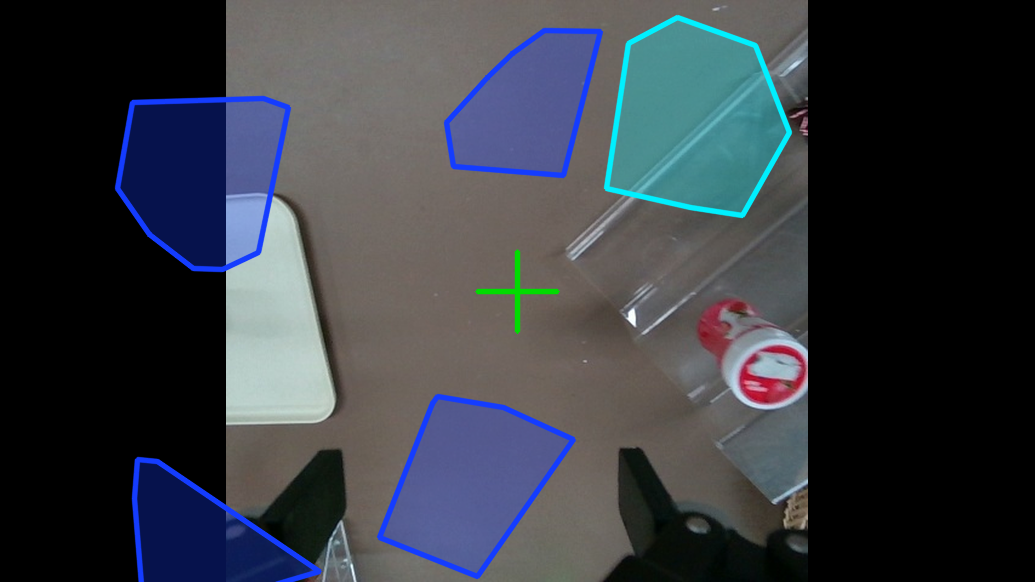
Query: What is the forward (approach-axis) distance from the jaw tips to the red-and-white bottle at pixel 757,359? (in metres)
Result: 0.155 metres.
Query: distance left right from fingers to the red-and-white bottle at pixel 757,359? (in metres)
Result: Right: 0.172 metres.
